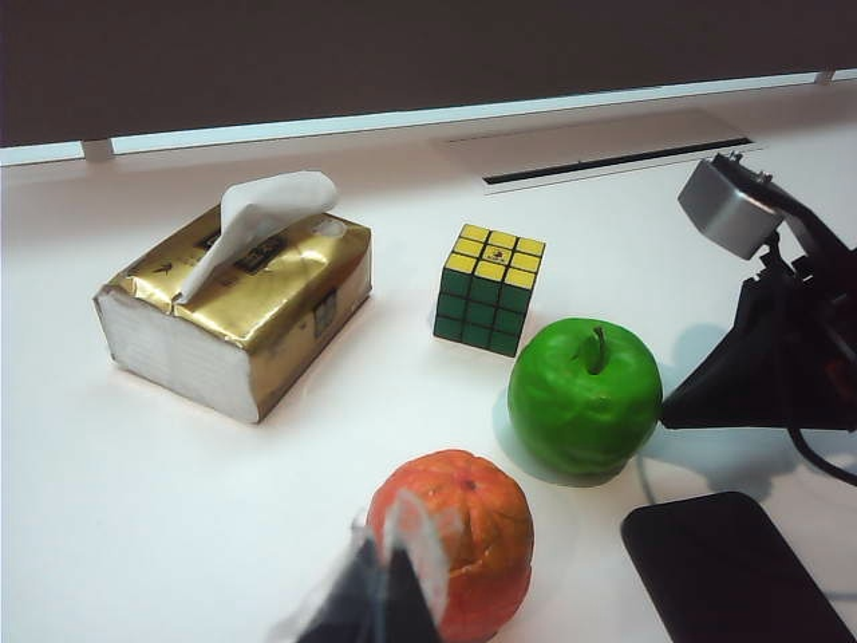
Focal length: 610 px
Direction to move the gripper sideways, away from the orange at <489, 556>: left.
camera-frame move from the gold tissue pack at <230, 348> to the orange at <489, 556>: 12.3 cm right, 7.4 cm down and 7.8 cm back
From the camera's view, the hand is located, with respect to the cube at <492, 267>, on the left.
